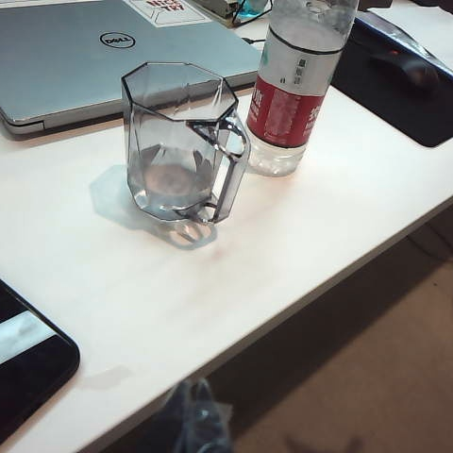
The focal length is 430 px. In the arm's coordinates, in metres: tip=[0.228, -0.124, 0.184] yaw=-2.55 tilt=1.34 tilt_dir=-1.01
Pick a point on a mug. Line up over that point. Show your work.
Mug: at (180, 141)
Where the gripper would land: below the image
Gap right in the image ≈ -0.021 m
Gap up in the image ≈ 0.203 m
Image right, in the arm's axes = (cos(yaw), sin(yaw)) = (cos(-2.55), sin(-2.55)) = (-0.830, -0.558)
Image up, in the arm's axes = (-sin(yaw), cos(yaw)) = (0.558, -0.830)
Move = gap right × image right + gap up × image up = -0.021 × (-0.830, -0.558) + 0.203 × (0.558, -0.830) = (0.131, -0.157) m
Target = tip + move = (0.228, -0.124) + (0.131, -0.157) = (0.359, -0.281) m
Distance to move = √(0.131² + (-0.157)²) = 0.204 m
Lined up already (within 0.02 m)? 0.204 ≥ 0.02, so no
